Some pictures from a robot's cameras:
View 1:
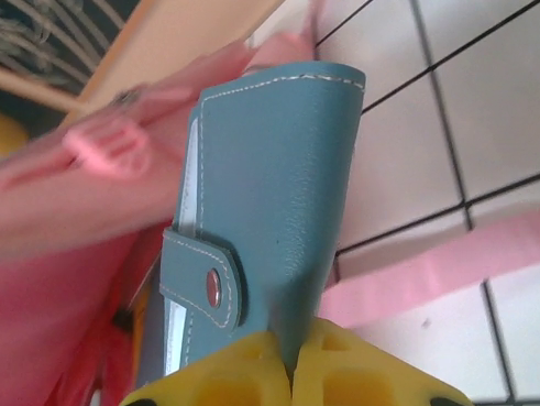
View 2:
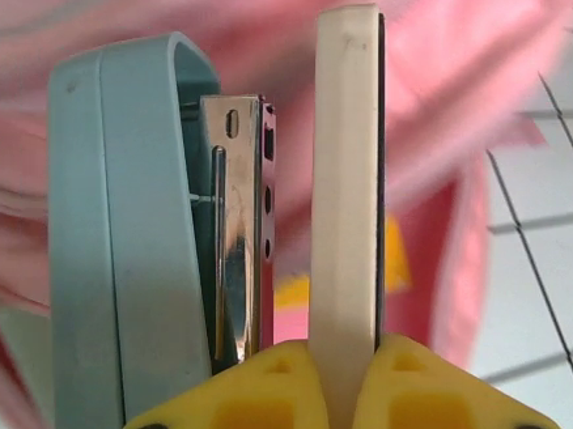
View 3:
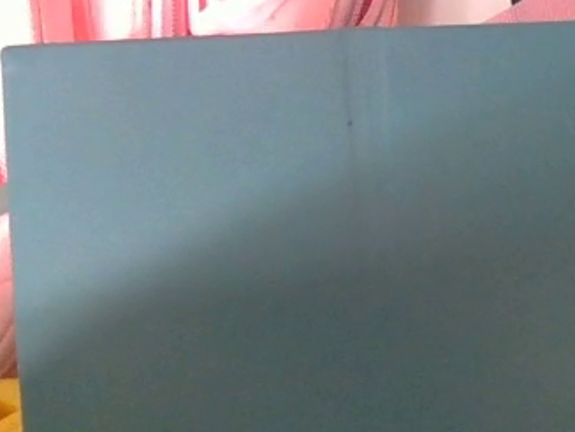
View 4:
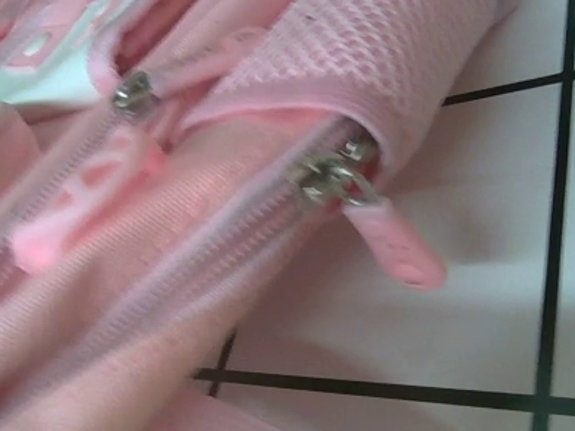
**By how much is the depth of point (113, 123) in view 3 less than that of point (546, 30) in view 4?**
4.3 in

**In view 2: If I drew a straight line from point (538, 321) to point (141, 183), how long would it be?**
13.8 in

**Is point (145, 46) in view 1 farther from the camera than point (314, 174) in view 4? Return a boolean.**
true

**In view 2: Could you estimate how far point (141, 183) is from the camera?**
4.0 in

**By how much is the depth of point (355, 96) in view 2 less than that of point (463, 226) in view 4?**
2.9 in

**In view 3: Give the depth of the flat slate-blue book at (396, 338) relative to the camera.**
2.8 in

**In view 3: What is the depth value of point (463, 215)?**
2.8 in

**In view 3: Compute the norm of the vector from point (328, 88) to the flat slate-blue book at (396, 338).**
1.1 in

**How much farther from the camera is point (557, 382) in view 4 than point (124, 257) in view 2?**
0.9 in

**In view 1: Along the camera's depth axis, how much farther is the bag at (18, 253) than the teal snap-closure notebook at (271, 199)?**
4.2 in

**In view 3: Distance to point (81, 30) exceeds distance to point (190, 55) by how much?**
5.9 in

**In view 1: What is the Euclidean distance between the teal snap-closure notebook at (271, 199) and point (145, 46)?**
21.6 in

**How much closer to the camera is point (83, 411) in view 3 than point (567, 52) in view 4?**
4.0 in

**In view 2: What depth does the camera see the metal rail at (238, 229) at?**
4.1 in

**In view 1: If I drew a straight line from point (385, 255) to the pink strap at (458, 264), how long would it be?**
2.0 in

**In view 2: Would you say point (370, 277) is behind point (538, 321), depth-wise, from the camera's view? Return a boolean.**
false

